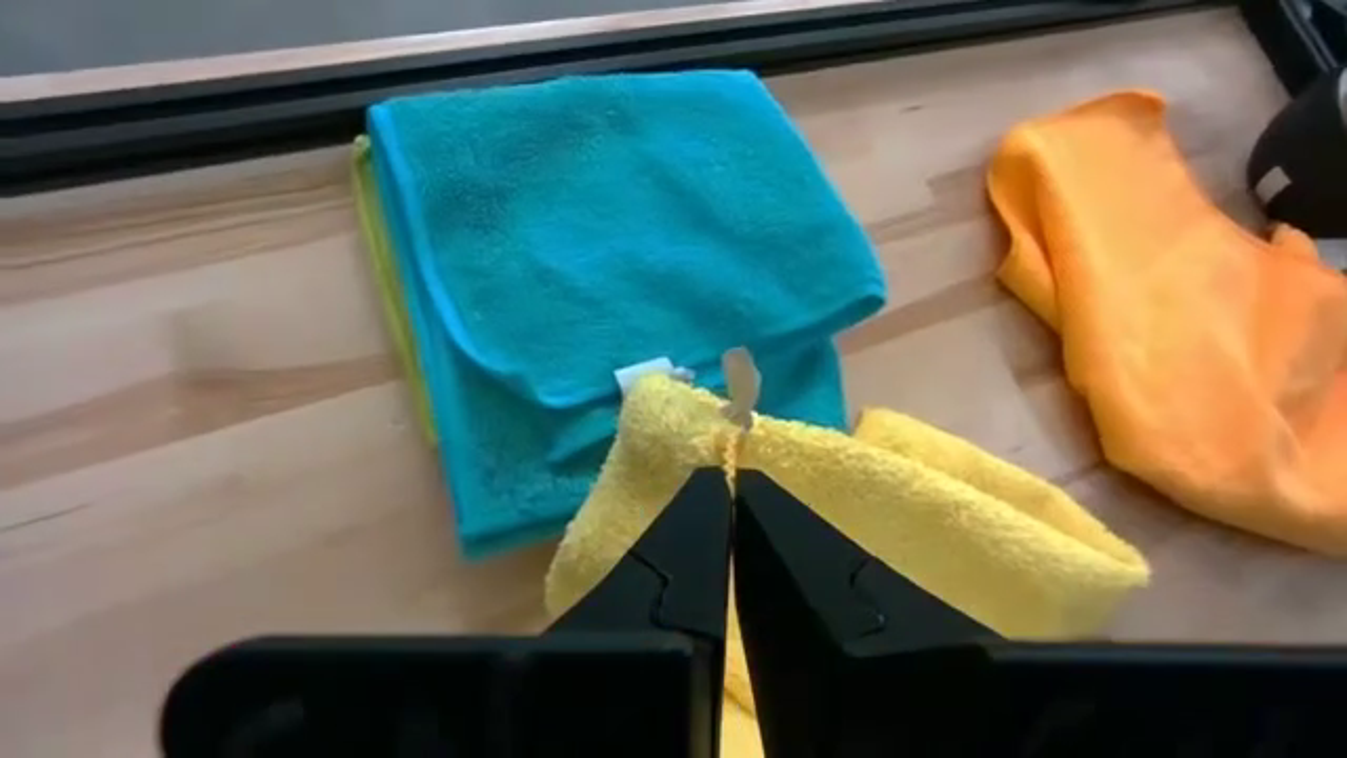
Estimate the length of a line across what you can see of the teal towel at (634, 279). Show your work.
Actual span: about 16.4 cm
Edges: (414, 331), (857, 227)
Span in the image = sqrt((857 - 414)^2 + (331 - 227)^2) = 455 px
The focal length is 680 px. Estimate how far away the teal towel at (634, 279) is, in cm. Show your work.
Depth = focal length * actual span / span in the image = 680 * 16.4 / 455 = 24.5 cm
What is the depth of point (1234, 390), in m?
0.320
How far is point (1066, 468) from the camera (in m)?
0.311
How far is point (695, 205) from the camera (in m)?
0.248
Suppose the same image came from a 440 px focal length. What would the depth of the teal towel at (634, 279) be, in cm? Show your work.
Depth = focal length * actual span / span in the image = 440 * 16.4 / 455 = 15.9 cm
